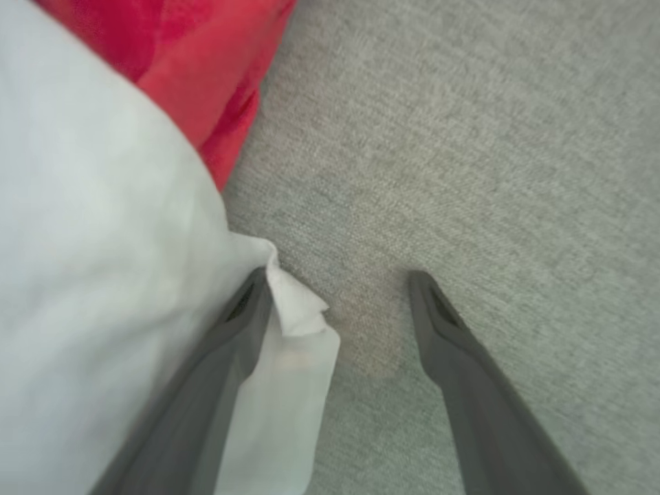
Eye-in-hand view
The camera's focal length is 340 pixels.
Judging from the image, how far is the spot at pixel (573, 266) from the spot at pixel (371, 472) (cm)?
Around 8.8 centimeters.
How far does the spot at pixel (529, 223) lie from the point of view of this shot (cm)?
Around 9.3 centimeters.
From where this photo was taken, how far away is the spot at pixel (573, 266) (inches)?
Around 3.7 inches.
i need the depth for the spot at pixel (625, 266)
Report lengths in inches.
Around 3.7 inches.
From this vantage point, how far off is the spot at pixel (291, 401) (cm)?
Around 10.0 centimeters.
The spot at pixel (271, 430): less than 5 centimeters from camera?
No.
